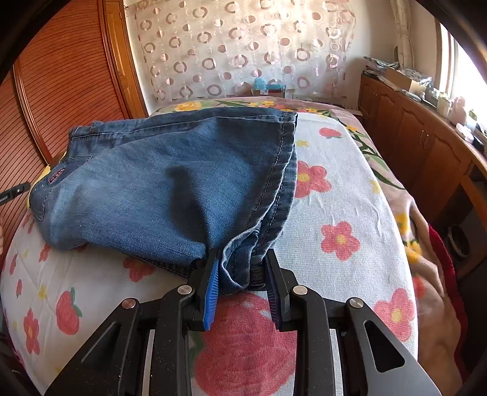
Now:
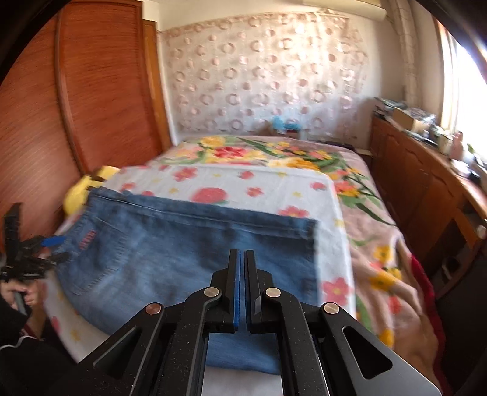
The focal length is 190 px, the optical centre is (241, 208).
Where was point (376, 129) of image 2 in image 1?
[367, 89]
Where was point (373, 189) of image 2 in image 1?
[374, 148]
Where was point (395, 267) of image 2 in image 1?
[413, 240]
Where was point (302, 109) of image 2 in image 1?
[285, 69]
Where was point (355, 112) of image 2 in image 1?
[344, 71]
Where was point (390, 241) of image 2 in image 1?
[406, 208]
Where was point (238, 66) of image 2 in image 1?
[213, 29]
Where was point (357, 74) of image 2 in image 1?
[344, 33]
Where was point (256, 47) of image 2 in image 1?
[231, 8]
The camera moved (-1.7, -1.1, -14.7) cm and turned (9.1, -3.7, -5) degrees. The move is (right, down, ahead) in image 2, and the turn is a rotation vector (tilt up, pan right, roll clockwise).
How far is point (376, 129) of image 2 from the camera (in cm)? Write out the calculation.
Match in image 1: (367, 89)
Lens distortion: too large to triangulate
Depth by eye ≈ 143.7 cm
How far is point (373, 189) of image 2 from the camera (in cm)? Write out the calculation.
Match in image 1: (374, 148)
Lens distortion: too large to triangulate
Depth by eye ≈ 82.8 cm
